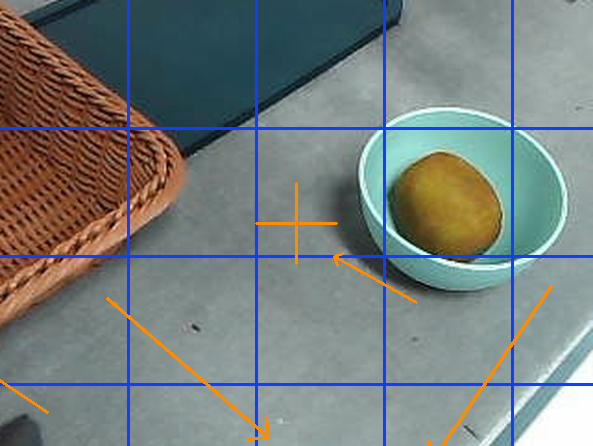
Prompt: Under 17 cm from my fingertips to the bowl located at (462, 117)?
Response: nope

